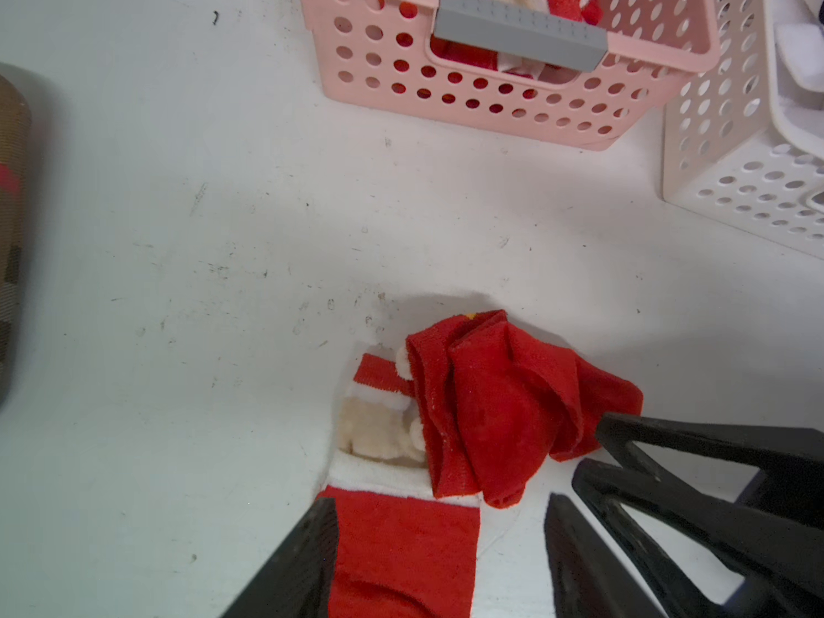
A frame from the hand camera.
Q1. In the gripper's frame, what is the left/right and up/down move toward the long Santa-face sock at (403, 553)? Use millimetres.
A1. 19 millimetres left; 89 millimetres down

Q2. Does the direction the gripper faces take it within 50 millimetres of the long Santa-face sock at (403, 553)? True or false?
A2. False

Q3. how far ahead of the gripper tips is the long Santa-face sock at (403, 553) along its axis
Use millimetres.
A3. About 45 millimetres

